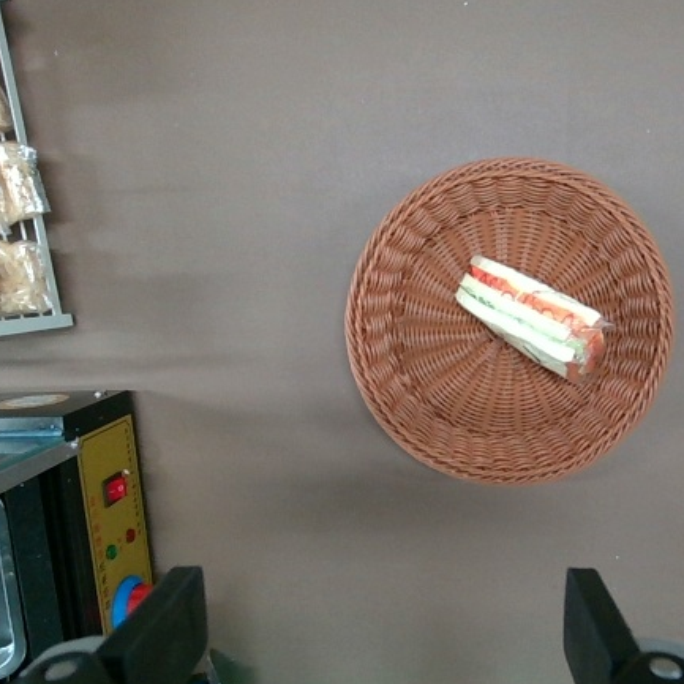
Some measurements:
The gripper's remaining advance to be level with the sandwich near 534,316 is 380 mm.
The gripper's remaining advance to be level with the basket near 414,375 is 443 mm.
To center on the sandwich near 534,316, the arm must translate right.
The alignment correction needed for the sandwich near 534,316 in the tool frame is 100 mm right and 46 mm up.
